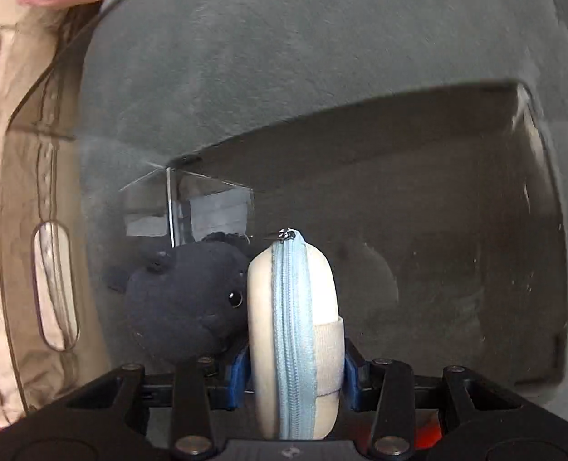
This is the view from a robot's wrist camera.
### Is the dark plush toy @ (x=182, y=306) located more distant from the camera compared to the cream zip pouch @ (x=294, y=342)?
yes

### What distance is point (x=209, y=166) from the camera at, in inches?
9.9 in

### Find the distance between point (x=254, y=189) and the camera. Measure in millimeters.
232 mm

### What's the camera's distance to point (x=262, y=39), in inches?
9.3 in

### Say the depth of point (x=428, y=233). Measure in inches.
7.1 in

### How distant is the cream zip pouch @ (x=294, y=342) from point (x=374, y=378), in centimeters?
2.7 cm

